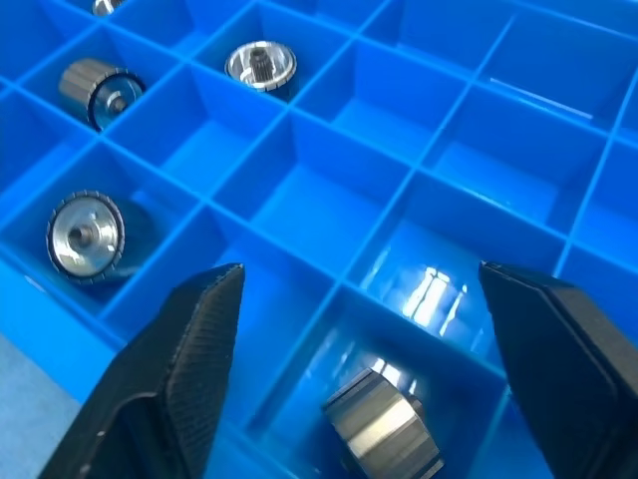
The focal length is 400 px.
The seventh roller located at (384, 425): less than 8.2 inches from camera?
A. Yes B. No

A

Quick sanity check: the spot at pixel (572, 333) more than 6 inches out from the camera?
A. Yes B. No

B

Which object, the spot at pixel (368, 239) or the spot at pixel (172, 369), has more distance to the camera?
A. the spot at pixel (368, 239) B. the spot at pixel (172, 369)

A

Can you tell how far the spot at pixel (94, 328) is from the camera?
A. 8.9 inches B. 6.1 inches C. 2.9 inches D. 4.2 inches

D

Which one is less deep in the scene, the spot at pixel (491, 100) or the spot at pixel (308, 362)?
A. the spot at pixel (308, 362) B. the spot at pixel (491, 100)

A

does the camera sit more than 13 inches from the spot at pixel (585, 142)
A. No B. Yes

A

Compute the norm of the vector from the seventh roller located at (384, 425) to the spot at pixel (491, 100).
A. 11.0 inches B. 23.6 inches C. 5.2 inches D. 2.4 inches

C

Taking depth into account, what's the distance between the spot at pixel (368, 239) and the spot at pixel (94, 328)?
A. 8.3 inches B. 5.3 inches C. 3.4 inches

C

